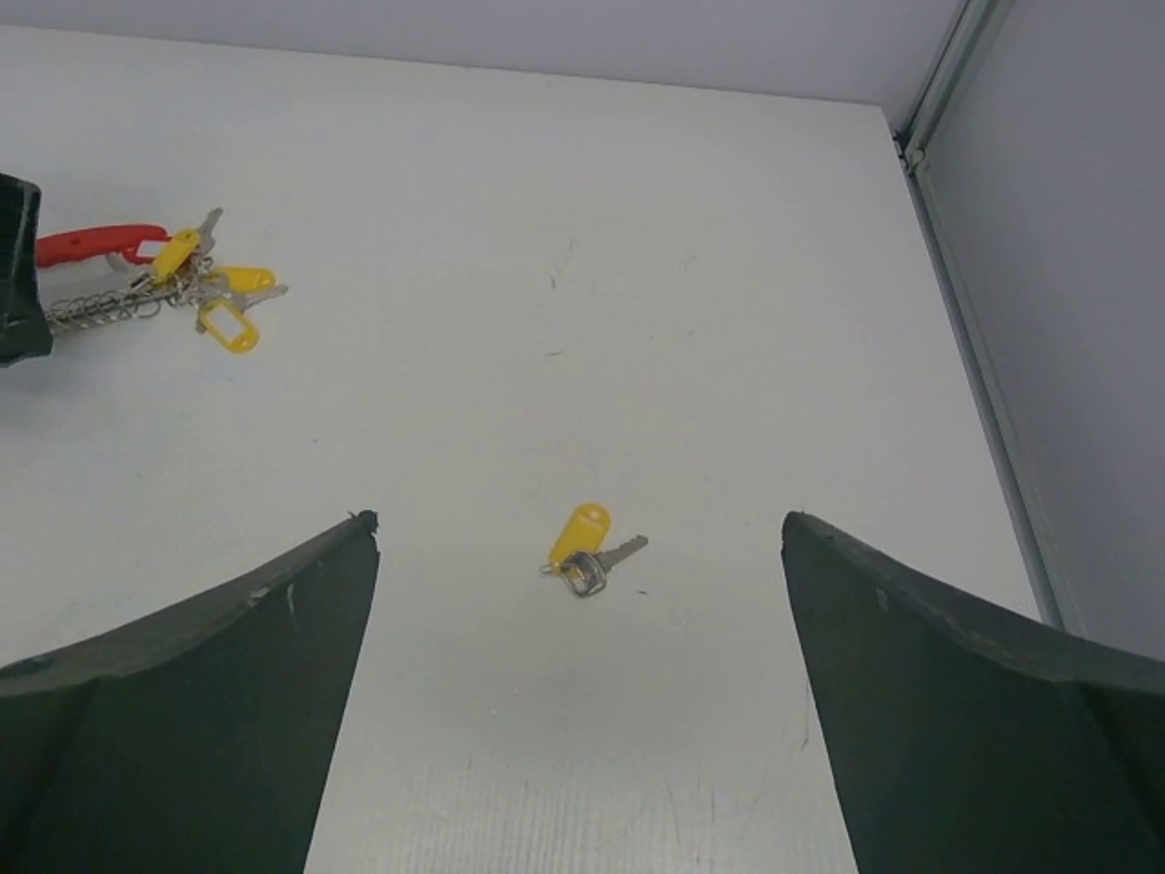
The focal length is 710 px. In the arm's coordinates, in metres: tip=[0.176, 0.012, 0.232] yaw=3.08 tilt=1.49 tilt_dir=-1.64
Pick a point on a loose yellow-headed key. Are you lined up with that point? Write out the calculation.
Loose yellow-headed key: pixel (583, 536)
Going straight down, the gripper lands at: (553, 756)
Error right in the image ≈ 0.014 m
Error up in the image ≈ 0.115 m
Image right, in the arm's axes = (cos(yaw), sin(yaw)) = (cos(3.08), sin(3.08)) = (-0.998, 0.062)
Image up, in the arm's axes = (-sin(yaw), cos(yaw)) = (-0.062, -0.998)
Move = error right · image right + error up · image up = 0.014 · (-0.998, 0.062) + 0.115 · (-0.062, -0.998) = (-0.021, -0.114) m
Target = tip + move = (0.176, 0.012) + (-0.021, -0.114) = (0.155, -0.102) m
Length of the move = √((-0.021)² + (-0.114)²) = 0.116 m
Lined up (within 0.02 m)? 0.116 ≥ 0.02, so no
